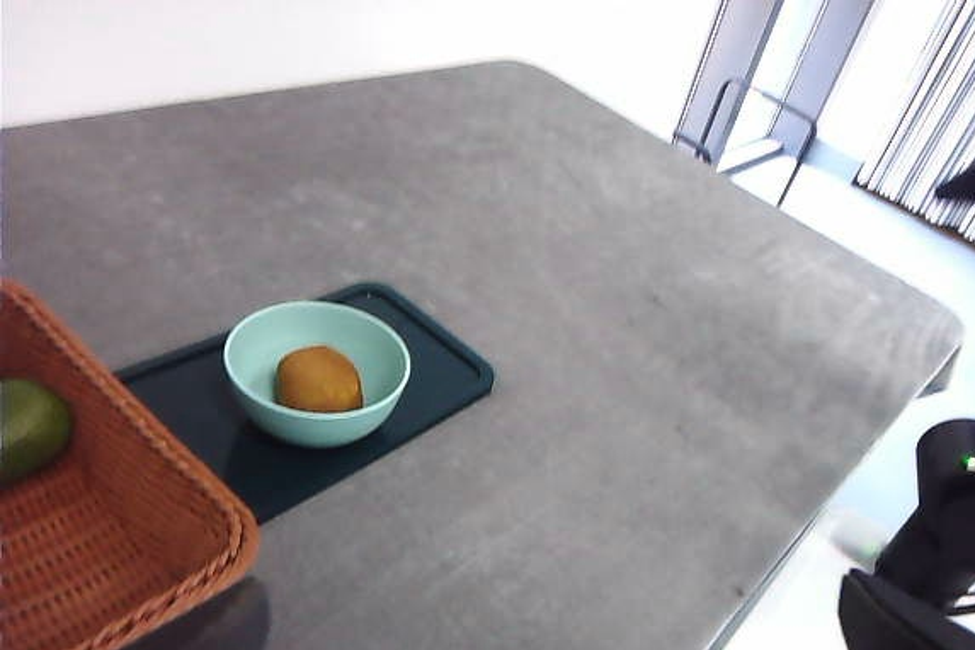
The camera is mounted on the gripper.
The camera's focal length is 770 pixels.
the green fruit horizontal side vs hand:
left
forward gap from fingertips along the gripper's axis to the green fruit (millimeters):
299
